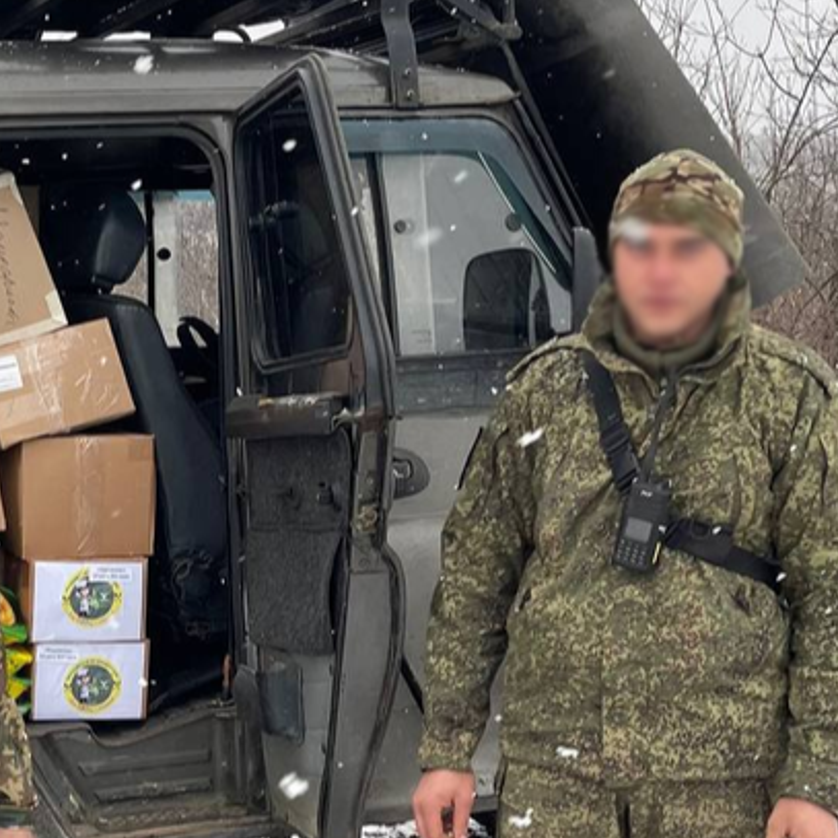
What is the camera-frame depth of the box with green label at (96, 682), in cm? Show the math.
Edge pixels: (32, 681), (148, 681)
Actual span across the view ≈ 24.8 cm
Span in the image = 148 - 32 = 116 px
Focal length ≈ 1630 px
Depth = focal length × actual span / span in the image = 1630 × 24.8 / 116 = 348.5 cm
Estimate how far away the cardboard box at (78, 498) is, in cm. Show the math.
Edge pixels: (1, 495), (156, 495)
Actual span across the view ≈ 32.9 cm
Span in the image = 156 - 1 = 155 px
Depth = focal length × actual span / span in the image = 1630 × 32.9 / 155 = 346.0 cm
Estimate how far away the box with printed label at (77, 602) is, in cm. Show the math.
Edge pixels: (23, 602), (145, 602)
Actual span across the view ≈ 25.9 cm
Span in the image = 145 - 23 = 122 px
Depth = focal length × actual span / span in the image = 1630 × 25.9 / 122 = 346.0 cm
